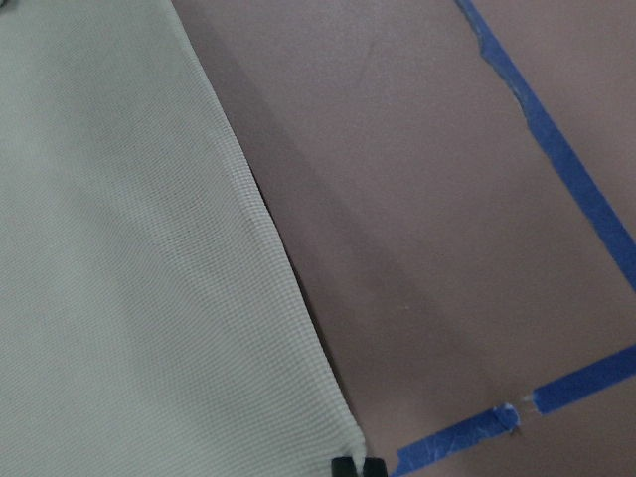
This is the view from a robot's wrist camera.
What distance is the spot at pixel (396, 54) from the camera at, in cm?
Roughly 22.2 cm.
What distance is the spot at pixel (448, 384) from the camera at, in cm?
Roughly 19.3 cm.
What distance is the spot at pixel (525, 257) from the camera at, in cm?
Roughly 19.3 cm.
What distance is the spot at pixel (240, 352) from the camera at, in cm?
Roughly 21.0 cm.
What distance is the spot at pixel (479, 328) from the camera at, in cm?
Roughly 19.3 cm.
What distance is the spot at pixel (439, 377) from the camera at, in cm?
Roughly 19.5 cm.
